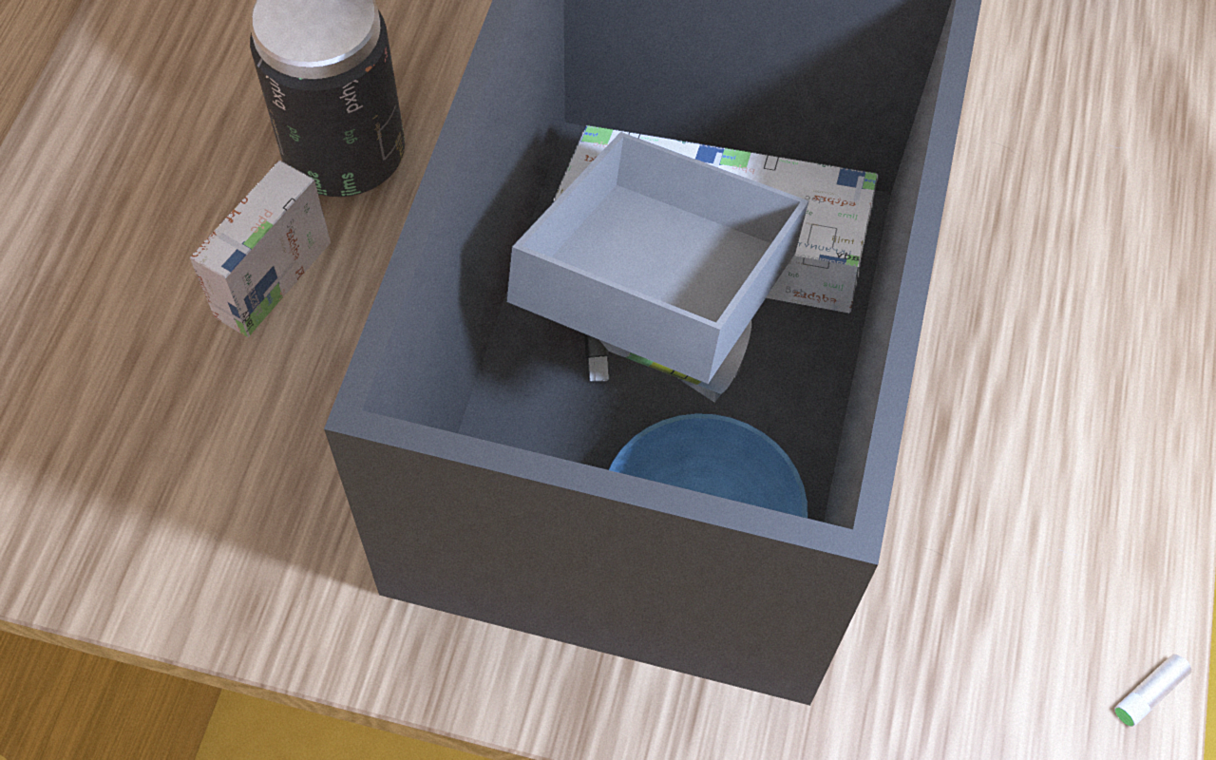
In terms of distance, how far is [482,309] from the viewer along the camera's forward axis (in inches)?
36.10

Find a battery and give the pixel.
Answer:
(1152, 690)

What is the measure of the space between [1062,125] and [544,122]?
0.374 metres

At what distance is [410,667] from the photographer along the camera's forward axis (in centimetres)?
86.4

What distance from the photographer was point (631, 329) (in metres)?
0.782

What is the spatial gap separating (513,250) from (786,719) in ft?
1.018

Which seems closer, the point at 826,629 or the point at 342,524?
the point at 826,629

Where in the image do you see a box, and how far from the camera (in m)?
(261,248), 0.923 m

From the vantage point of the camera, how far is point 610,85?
3.294ft

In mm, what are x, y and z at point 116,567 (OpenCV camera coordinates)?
(-293, 112, 890)

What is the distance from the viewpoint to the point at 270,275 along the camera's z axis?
0.950 metres

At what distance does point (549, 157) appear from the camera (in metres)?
1.023

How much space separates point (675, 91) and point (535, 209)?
123mm

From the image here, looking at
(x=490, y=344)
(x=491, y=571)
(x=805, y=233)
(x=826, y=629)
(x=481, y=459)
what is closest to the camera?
(x=481, y=459)

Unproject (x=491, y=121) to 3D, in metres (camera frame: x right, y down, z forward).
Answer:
(-0.064, -0.143, 0.822)

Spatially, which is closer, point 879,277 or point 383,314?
point 383,314

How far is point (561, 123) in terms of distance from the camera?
40.96 inches

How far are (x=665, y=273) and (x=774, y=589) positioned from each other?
207 millimetres

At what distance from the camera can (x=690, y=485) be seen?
0.914 m
